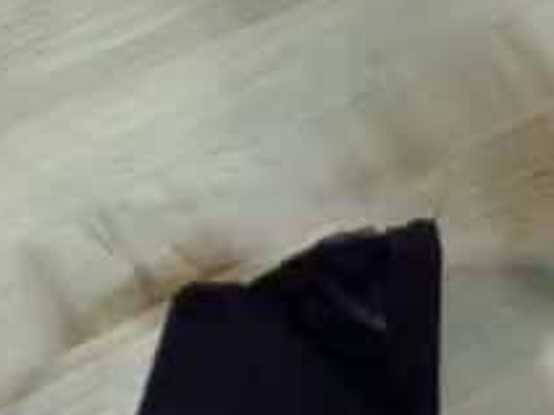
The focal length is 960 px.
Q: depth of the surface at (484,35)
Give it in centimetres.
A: Close to 41.4 centimetres.
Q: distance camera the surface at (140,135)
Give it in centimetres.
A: 41.1 centimetres from the camera.
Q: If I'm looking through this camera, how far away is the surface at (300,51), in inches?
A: Around 16.3 inches.
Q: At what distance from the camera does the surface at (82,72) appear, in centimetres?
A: I'd estimate 41.6 centimetres.
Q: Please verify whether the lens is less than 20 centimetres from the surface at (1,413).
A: No
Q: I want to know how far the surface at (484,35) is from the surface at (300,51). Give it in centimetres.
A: About 8.1 centimetres apart.
